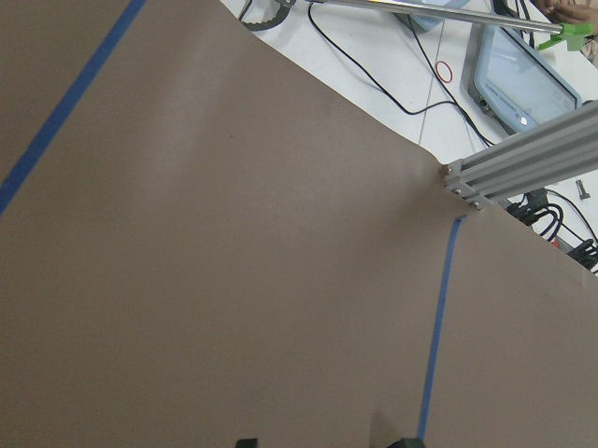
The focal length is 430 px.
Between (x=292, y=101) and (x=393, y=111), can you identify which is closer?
(x=292, y=101)

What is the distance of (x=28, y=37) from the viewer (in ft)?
1.045

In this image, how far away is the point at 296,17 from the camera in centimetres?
60.8

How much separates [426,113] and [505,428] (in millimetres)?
468

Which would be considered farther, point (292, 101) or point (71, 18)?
point (292, 101)

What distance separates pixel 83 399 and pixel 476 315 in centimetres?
40.0

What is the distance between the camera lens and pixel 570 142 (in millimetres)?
400

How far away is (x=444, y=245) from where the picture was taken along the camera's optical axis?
0.493m

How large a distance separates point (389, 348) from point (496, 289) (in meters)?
0.188

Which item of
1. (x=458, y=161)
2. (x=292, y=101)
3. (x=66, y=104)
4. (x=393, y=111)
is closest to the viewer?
(x=66, y=104)

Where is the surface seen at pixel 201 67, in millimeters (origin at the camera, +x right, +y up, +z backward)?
(-87, 142, -387)

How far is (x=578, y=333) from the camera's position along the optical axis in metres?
0.588

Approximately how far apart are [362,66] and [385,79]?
0.152 ft

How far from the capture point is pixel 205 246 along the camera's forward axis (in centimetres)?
34.8

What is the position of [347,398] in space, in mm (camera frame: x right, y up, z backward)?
(42, -150, -379)

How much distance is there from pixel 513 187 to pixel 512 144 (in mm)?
57

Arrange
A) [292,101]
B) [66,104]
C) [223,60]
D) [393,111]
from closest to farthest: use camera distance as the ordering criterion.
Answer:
[66,104]
[223,60]
[292,101]
[393,111]

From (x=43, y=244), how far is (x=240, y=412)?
0.185 meters

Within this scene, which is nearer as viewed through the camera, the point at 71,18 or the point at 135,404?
the point at 135,404

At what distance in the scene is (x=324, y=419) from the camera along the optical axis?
364 millimetres

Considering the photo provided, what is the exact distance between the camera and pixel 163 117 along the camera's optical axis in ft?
1.172

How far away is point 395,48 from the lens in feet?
2.312

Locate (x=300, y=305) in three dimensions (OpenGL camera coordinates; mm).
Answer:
(1, -69, -378)
